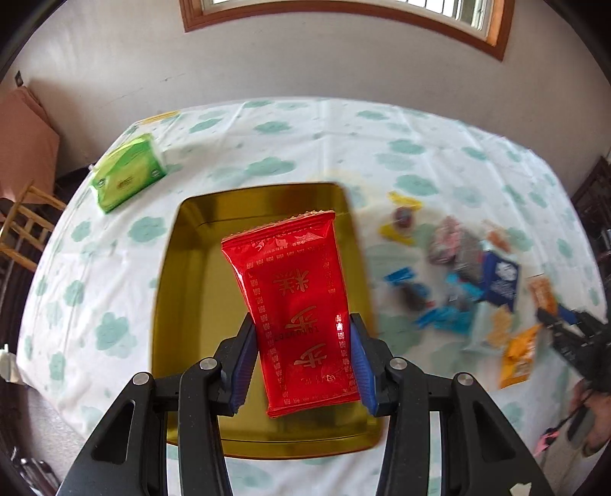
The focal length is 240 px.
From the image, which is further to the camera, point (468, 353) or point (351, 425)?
point (468, 353)

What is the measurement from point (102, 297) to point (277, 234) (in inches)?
11.13

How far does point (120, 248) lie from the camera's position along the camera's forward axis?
0.840 ft

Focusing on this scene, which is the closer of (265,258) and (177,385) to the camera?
(177,385)

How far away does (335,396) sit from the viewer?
4.04 inches

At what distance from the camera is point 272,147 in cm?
33.8

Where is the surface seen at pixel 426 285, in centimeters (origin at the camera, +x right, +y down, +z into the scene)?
(12.9, 2.8, 22.3)

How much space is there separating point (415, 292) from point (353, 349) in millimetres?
129

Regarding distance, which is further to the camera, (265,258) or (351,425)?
(351,425)

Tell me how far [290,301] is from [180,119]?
0.555 meters

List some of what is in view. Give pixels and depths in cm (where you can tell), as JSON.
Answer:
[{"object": "green tissue pack", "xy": [128, 177], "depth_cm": 27.6}, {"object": "cloud-printed white tablecloth", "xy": [96, 267]}, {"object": "open gold-lined rectangular toffee tin", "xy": [183, 290], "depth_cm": 22.2}]

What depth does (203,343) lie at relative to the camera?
201 mm

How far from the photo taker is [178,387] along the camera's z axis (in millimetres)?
67

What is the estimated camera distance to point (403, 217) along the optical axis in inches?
9.43

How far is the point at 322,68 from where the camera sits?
0.818 metres

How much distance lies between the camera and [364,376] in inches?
3.14

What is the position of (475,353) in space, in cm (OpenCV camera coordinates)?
(18.0, 9.9, 18.4)

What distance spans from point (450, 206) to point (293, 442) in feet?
1.098
